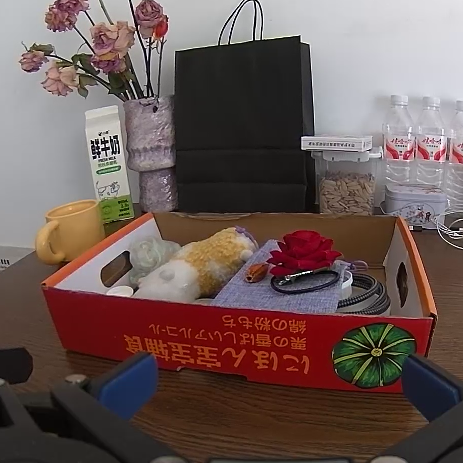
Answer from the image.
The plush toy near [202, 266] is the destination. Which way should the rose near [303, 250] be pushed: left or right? Left.
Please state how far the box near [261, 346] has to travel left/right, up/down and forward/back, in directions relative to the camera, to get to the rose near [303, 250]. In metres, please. Right by 0.032 m; up by 0.069 m; forward by 0.036 m.
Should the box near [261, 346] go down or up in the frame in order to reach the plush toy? Up.
